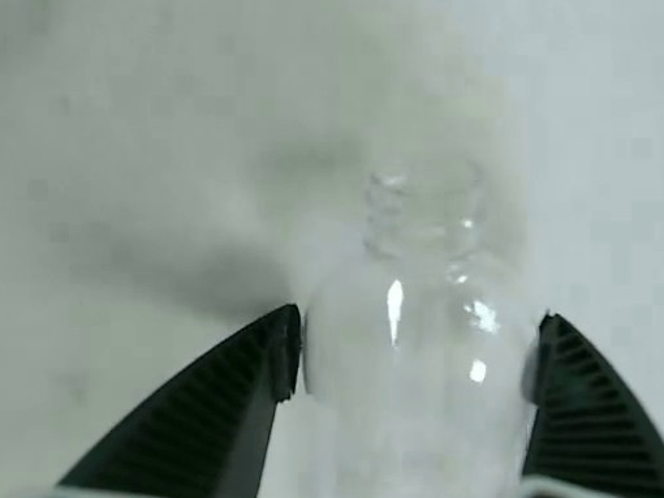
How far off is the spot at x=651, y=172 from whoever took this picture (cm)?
It's 12.9 cm away.
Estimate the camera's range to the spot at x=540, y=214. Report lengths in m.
0.128 m, roughly.
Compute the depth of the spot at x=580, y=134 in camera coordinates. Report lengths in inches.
It's roughly 4.8 in from the lens.
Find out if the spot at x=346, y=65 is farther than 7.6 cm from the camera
yep
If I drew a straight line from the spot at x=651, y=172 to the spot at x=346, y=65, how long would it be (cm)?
Roughly 7.3 cm.
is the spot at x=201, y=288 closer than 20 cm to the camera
yep
